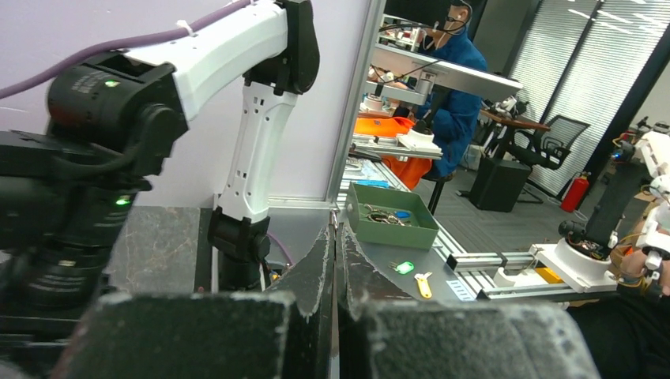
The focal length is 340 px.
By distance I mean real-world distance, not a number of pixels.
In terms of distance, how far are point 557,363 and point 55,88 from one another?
319 millimetres

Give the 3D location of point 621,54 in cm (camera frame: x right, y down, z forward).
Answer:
(288.0, -139.9, 346.2)

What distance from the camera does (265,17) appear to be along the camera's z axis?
1.187ft

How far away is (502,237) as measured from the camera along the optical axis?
2757 millimetres

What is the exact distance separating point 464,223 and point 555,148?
1684 mm

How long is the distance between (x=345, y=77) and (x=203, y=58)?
0.525 m

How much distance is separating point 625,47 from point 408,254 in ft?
13.586

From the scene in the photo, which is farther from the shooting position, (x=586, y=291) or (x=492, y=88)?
(x=492, y=88)

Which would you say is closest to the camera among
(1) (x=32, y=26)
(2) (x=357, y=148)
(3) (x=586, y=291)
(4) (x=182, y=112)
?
(4) (x=182, y=112)

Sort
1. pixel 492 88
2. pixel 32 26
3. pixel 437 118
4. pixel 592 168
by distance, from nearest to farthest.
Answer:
pixel 32 26 < pixel 492 88 < pixel 437 118 < pixel 592 168

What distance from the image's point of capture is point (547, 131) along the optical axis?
3.703 m

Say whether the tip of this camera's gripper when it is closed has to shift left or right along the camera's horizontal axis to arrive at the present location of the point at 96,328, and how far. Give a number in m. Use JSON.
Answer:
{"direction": "left", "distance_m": 0.021}

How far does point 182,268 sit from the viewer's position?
59.4cm

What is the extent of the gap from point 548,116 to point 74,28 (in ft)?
15.197

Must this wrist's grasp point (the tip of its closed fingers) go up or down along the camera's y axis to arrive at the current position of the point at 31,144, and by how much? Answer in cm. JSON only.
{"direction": "up", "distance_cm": 4.6}

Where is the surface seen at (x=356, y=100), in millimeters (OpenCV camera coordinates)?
(38, -212, 806)

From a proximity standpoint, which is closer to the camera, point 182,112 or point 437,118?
point 182,112

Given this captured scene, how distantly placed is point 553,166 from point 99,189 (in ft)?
13.788

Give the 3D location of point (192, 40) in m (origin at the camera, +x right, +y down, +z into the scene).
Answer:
(-0.133, -0.135, 0.304)

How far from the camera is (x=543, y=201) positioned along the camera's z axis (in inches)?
149.07

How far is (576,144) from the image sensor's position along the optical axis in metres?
3.764

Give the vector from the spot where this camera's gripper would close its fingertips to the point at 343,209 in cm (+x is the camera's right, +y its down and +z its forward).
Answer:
(0.9, 3.3, 75.7)

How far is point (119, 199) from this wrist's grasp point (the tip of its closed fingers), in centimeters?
19.5

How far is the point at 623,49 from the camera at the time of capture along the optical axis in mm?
3447

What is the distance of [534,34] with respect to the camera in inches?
168.09

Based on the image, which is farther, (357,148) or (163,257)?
(357,148)

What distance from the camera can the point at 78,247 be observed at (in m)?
0.247
